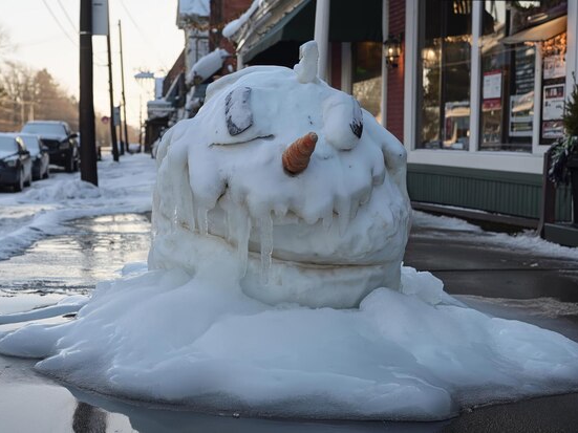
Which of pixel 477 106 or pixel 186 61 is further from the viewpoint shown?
pixel 186 61

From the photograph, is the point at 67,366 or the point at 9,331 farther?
the point at 9,331

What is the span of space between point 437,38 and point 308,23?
83.9 inches

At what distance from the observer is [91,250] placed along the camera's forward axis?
305 inches

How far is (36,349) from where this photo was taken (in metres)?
3.91

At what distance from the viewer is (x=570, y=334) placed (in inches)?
176

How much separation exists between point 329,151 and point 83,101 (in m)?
12.6

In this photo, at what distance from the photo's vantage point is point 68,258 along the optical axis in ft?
23.6

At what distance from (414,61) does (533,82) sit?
3.30m

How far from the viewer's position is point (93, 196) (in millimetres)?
14687

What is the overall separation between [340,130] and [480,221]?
7441mm

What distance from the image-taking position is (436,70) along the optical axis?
12771mm

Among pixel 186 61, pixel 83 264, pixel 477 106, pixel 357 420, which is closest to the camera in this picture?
pixel 357 420

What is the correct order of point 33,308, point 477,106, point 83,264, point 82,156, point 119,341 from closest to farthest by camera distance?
point 119,341 < point 33,308 < point 83,264 < point 477,106 < point 82,156

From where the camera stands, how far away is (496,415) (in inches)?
124

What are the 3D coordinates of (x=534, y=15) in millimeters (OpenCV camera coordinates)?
(3061, -2512, 9908)

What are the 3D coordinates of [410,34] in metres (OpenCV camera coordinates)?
(2.01, -3.02, 13.12)

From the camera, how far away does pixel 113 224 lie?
33.2 ft

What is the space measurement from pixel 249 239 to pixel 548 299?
8.55ft

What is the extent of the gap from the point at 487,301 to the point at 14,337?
3089mm

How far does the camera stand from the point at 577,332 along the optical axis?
178 inches

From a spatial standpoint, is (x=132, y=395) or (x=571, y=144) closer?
(x=132, y=395)

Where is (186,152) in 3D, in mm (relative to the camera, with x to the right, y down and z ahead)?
(-516, -321, 3956)
